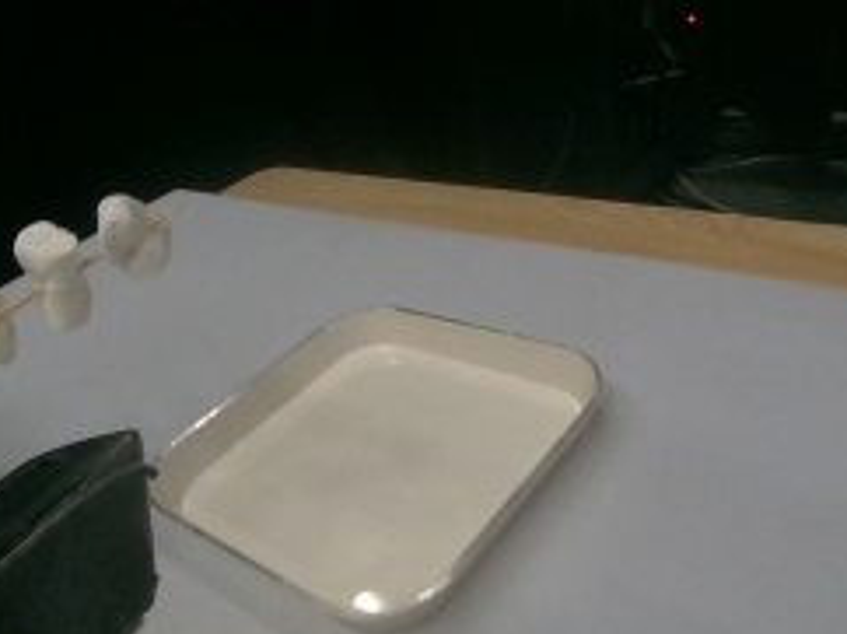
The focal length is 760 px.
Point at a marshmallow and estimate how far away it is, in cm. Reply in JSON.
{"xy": [131, 232], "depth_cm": 23.1}
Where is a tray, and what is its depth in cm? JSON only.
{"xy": [358, 471], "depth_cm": 31.2}
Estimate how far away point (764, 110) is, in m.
1.713
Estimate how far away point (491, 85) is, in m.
1.564
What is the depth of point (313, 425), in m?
0.342
